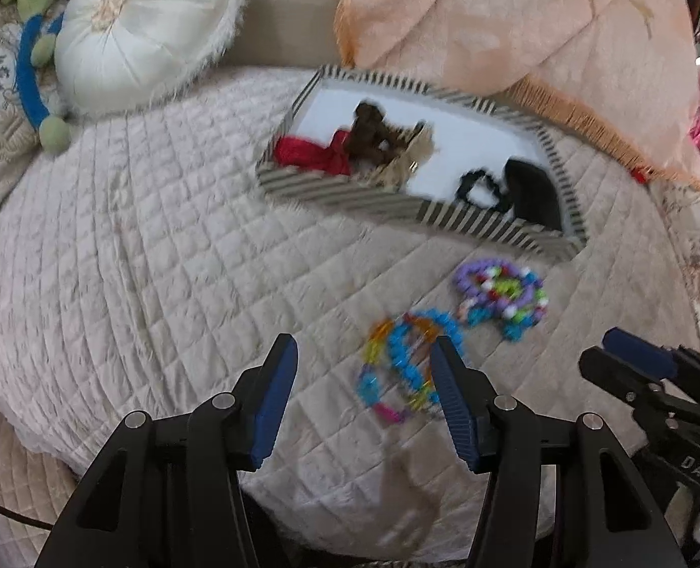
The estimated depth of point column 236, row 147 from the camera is 312 mm.
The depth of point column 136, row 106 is 330 mm.
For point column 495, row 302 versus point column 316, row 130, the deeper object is point column 316, row 130.
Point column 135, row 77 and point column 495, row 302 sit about 524 mm from each other.
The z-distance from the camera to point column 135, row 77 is 290 mm.
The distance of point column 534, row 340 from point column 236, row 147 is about 358 mm.
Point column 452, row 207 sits 246 mm from the camera.
